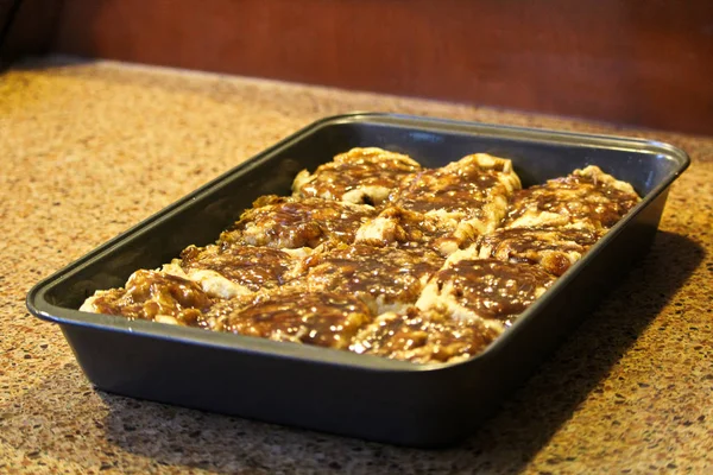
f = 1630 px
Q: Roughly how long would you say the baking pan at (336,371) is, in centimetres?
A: 34.0
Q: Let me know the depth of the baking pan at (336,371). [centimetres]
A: 84.9
